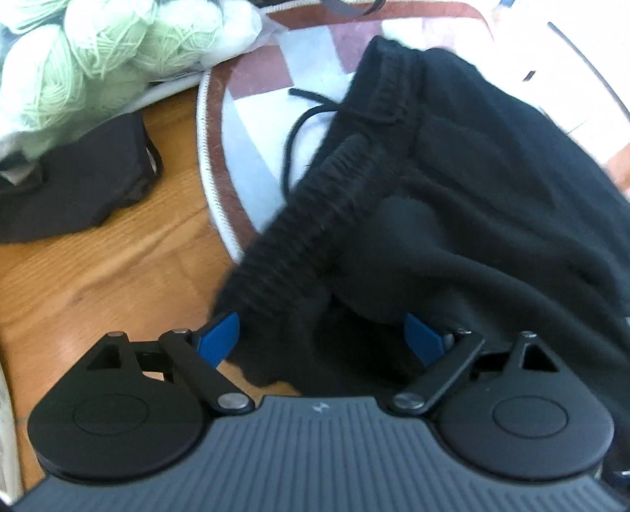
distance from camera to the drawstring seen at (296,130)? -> about 0.264 m
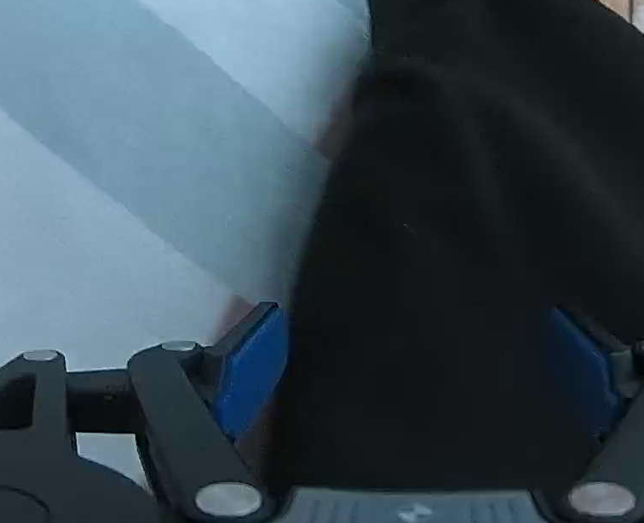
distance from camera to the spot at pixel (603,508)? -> about 0.060 m
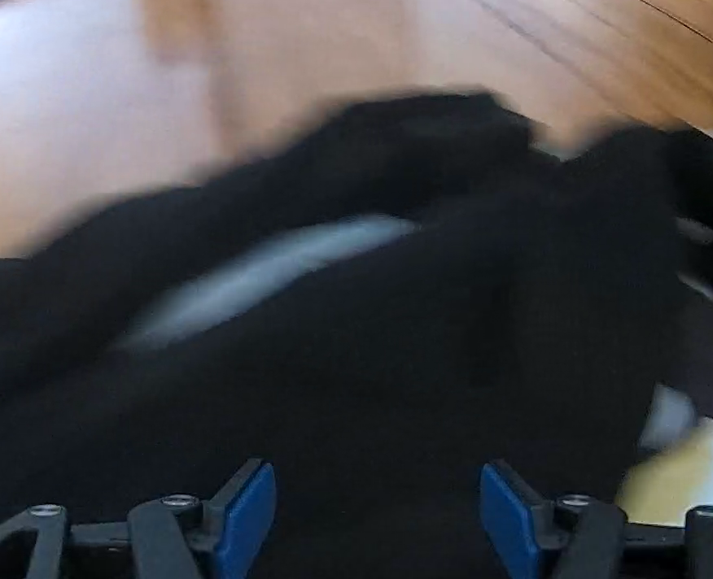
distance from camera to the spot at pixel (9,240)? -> about 0.447 m
